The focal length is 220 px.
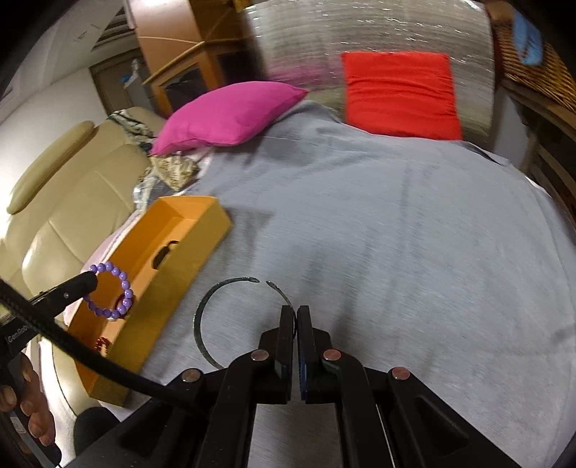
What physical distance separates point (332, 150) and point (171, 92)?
896 millimetres

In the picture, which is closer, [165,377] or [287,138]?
[165,377]

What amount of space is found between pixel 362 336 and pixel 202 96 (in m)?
0.733

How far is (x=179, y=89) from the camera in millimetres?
728

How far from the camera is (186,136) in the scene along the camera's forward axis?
470mm

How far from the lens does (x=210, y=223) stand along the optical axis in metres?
0.320

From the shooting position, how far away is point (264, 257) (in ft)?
1.010

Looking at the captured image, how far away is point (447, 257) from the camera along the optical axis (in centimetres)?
22.9

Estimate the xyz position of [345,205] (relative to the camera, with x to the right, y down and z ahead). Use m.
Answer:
(0.086, -0.077, 0.337)

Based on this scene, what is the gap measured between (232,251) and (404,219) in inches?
10.23

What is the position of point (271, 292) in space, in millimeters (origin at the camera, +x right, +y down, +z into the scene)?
(-25, 48, 267)

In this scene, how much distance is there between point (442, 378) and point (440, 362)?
0.017m

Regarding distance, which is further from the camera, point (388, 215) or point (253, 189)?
point (253, 189)

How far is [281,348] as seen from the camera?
0.085 metres

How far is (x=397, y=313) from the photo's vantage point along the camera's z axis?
0.207m

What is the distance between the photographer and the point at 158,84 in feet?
2.227

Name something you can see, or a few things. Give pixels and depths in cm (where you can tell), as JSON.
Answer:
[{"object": "grey blanket", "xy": [396, 233], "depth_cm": 27.4}, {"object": "orange box", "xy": [169, 266], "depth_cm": 26.8}, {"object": "thin dark open bangle", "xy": [216, 313]}]

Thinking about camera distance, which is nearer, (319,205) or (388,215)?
(388,215)
